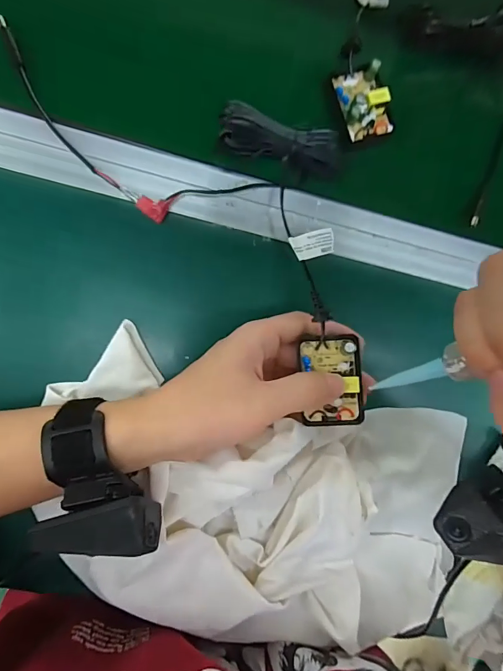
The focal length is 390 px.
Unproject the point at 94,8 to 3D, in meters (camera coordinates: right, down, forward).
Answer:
(-0.193, -0.401, 0.475)

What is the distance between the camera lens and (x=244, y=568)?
0.291m

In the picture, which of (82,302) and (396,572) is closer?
(396,572)

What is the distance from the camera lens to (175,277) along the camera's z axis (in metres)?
0.762

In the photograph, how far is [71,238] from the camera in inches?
25.14

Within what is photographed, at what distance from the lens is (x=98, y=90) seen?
1.681 feet

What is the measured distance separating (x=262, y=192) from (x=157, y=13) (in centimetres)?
39.8

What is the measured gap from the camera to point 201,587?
0.276 m

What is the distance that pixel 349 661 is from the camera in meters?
0.280

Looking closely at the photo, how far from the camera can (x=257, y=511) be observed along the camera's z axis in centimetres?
28.2

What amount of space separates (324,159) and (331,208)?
37mm

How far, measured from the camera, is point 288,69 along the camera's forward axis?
1.888 ft

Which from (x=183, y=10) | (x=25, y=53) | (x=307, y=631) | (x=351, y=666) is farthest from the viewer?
(x=183, y=10)

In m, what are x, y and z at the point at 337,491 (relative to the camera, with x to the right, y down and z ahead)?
(0.061, 0.112, 0.275)

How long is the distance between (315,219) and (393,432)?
7.36 inches

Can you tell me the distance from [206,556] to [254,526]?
4.0 cm

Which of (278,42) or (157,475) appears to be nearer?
(157,475)

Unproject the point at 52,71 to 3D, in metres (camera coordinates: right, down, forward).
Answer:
(-0.247, -0.328, 0.479)

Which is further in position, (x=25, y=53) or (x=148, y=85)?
(x=148, y=85)

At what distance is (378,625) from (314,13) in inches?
28.32

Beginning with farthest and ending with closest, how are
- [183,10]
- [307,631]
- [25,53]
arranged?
[183,10] → [25,53] → [307,631]

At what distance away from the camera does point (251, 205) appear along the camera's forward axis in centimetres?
30.5

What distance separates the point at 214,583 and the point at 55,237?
563 millimetres
